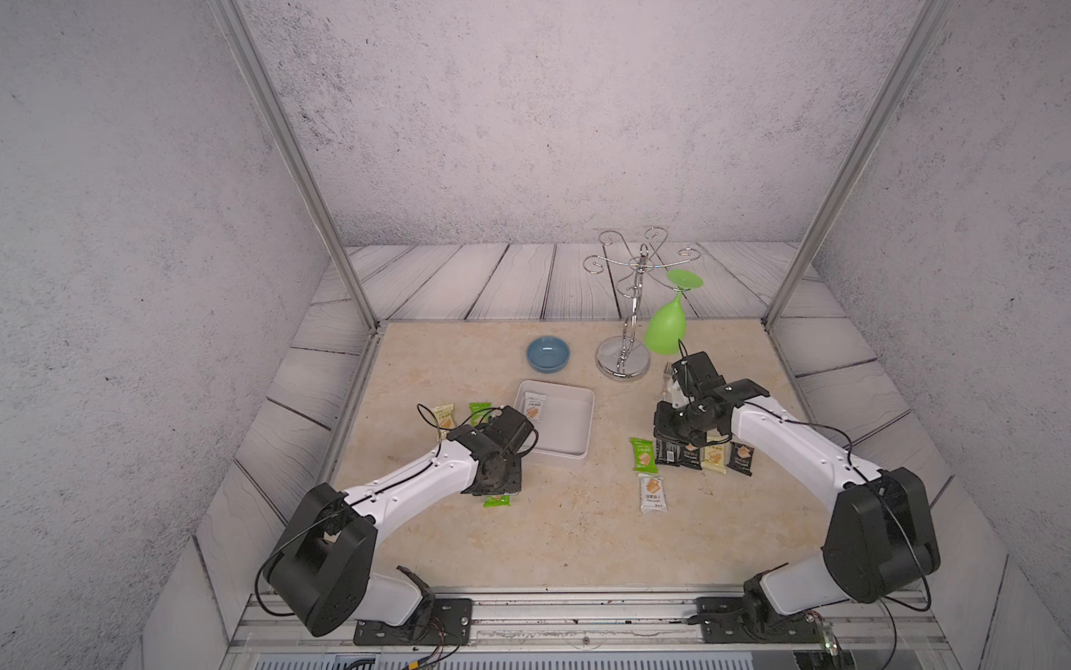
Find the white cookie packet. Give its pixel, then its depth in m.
(653, 497), 0.882 m
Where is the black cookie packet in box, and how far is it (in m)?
(740, 456), 0.942 m
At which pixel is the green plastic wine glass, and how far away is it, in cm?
(665, 327), 89.8 cm
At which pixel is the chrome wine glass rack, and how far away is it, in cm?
(624, 358), 112.6 cm
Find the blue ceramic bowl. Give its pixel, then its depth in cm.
(546, 355), 114.2 cm
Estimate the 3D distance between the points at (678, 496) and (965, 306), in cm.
59.5
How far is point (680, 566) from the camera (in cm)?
81.2
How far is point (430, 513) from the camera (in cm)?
88.1
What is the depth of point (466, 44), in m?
0.765
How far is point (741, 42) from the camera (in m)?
0.762
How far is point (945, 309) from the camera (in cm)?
72.0
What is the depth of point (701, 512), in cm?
88.2
